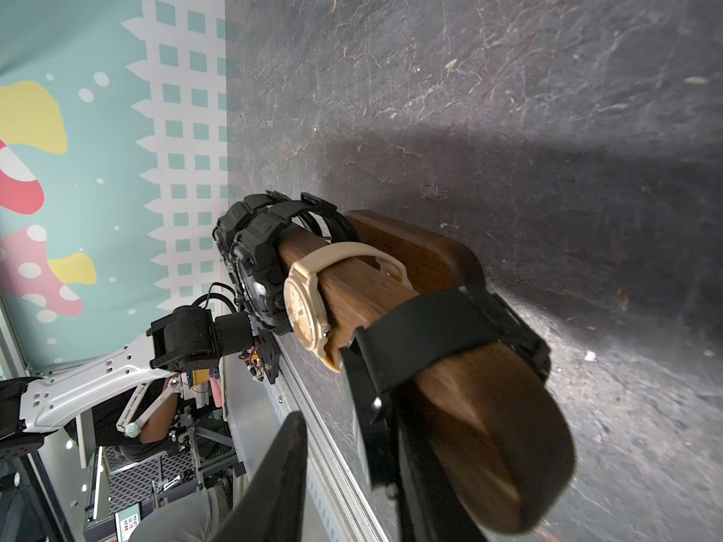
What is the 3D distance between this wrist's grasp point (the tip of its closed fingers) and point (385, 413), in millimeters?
26

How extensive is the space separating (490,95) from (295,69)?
9.50 inches

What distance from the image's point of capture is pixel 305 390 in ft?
1.286

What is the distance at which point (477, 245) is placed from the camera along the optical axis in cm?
16.6

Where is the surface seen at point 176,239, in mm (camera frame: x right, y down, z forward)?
(-433, -70, 685)

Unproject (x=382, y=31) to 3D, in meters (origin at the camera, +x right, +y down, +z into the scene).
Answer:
(0.014, -0.151, 0.202)

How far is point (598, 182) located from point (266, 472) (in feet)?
0.478

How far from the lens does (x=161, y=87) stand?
0.556 metres

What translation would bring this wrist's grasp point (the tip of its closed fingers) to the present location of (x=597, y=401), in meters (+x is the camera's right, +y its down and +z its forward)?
(0.101, 0.002, 0.034)

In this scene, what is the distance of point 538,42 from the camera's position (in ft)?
0.427

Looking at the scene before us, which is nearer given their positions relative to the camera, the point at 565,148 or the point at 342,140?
the point at 565,148

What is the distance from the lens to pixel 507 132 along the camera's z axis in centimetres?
14.6

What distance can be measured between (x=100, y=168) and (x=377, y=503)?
699 mm

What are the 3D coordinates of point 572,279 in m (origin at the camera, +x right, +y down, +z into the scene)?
(0.088, 0.003, 0.132)

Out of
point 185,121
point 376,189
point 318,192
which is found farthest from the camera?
point 185,121

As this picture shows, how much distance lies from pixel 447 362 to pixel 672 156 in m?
0.102

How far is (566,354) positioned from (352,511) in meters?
0.287

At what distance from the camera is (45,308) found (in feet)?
1.958

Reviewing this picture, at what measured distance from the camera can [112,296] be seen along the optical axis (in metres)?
0.660

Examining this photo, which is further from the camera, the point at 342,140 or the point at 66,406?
the point at 66,406

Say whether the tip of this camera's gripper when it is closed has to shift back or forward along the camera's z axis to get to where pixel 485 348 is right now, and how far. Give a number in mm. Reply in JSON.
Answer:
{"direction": "back", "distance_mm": 17}

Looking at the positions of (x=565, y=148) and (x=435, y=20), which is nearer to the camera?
(x=565, y=148)

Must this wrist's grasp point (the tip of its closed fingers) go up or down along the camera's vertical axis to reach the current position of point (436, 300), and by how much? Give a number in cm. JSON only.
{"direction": "up", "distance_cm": 4.0}

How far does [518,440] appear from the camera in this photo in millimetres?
67

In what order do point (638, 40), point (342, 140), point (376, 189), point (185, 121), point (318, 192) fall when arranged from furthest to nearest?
point (185, 121) → point (318, 192) → point (342, 140) → point (376, 189) → point (638, 40)

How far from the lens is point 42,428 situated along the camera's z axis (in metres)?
0.405

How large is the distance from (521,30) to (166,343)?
0.505 metres
